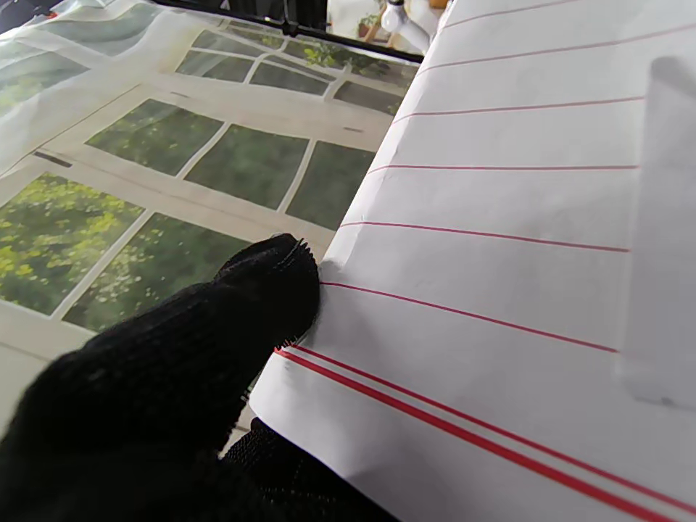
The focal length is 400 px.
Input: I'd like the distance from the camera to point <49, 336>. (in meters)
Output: 0.412
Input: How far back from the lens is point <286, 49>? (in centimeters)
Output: 93.1
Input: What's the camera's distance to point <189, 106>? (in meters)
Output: 0.736
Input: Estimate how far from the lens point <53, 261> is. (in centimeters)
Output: 47.3
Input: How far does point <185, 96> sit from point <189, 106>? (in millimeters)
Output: 34
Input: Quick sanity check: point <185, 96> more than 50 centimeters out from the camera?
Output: Yes.
